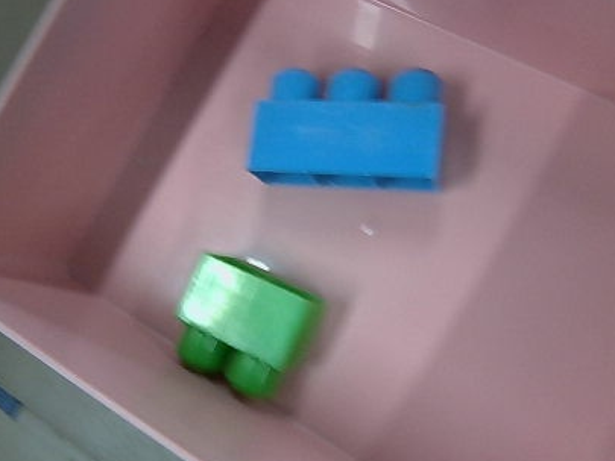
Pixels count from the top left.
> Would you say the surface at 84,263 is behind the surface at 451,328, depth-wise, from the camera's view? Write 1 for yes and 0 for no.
1
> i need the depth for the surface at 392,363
14.1 in.
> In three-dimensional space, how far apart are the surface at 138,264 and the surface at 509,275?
8.0 in.
